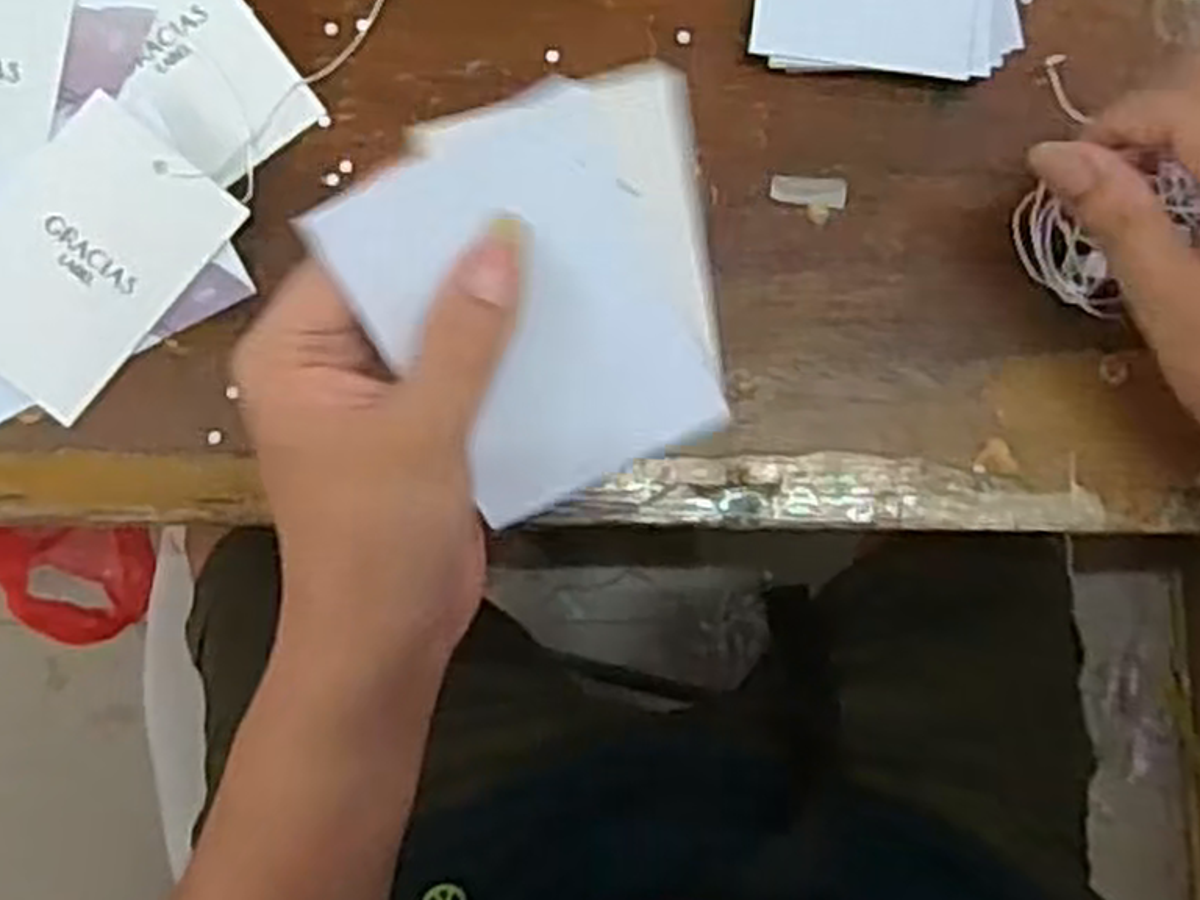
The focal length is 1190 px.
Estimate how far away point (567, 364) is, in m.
0.291
